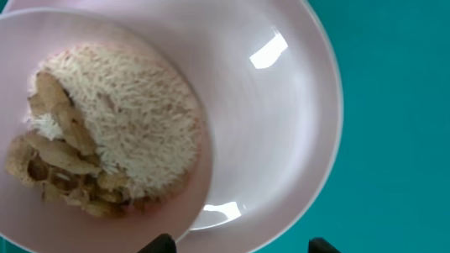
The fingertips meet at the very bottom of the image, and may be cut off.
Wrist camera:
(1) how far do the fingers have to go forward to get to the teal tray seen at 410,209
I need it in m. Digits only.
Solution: 0.094
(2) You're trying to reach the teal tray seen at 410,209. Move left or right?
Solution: right
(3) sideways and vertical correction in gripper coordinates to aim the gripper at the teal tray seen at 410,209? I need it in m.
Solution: 0.128 right, then 0.056 down
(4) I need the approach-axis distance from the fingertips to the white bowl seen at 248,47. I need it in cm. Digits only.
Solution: 9.3
